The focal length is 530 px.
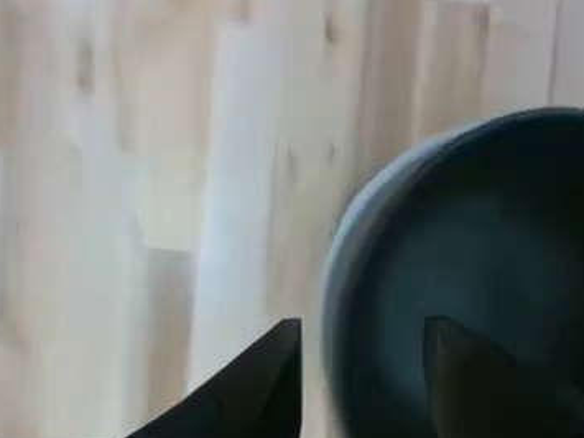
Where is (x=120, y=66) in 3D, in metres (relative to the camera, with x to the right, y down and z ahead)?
(-0.110, -0.098, 0.351)

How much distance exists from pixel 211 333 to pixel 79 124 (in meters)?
0.16

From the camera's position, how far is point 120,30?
351mm

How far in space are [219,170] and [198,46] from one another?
0.08 metres

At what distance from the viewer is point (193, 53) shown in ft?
1.15

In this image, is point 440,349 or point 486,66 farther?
point 486,66

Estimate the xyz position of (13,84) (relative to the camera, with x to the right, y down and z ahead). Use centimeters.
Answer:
(-17.9, -8.6, 35.2)

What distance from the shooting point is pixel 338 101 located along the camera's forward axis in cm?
34.9

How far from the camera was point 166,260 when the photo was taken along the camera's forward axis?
35.1cm

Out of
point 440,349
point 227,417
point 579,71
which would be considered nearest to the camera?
point 227,417

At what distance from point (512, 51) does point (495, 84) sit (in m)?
0.02

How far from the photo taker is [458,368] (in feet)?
0.27

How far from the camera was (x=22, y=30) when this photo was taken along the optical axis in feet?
1.16

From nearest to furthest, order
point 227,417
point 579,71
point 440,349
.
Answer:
point 227,417 → point 440,349 → point 579,71

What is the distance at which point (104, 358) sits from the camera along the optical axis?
0.35 m

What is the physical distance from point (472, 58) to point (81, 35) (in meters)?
0.25

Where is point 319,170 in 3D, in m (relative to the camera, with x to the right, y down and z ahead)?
(0.018, -0.031, 0.350)

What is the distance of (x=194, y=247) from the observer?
0.35 metres

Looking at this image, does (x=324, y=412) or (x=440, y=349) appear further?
(x=324, y=412)

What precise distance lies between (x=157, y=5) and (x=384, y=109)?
0.16 meters

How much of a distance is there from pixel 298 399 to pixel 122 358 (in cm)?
28.9

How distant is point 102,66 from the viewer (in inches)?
13.84

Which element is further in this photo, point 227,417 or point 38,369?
point 38,369
